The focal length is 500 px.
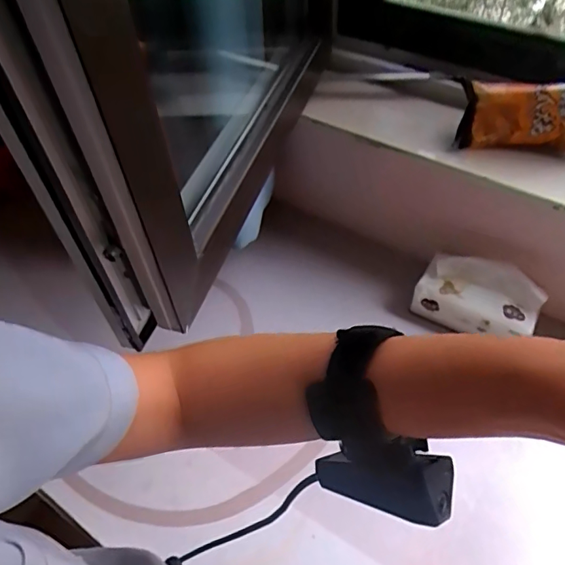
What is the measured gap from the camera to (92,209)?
0.364m

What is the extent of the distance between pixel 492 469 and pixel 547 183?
344 millimetres

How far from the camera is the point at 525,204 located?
0.600m

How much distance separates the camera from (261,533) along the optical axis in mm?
537

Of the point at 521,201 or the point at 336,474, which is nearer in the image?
the point at 336,474

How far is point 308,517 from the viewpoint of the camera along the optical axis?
0.538 metres

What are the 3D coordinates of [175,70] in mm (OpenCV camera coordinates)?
(-162, -322, 750)

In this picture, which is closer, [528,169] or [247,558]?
[247,558]

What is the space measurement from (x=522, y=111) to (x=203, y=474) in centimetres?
58.8

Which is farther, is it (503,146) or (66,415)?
(503,146)

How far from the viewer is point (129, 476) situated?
0.595m

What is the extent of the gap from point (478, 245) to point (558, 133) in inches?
7.39

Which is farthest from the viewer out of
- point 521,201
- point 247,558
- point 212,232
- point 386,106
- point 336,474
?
point 212,232

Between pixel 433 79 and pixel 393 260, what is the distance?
0.292 metres

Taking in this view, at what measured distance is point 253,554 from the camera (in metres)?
0.530

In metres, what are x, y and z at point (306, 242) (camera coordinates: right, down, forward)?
(0.043, -0.073, 0.896)

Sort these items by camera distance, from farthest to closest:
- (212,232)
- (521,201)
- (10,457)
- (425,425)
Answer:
(212,232) → (521,201) → (425,425) → (10,457)

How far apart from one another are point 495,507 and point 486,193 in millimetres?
378

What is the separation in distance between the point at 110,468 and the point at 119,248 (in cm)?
32.2

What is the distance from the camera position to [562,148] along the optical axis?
610mm

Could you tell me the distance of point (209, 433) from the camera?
0.922 ft

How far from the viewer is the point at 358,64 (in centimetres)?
80.0

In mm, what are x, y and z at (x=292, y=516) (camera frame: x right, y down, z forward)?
(11, 252, 538)
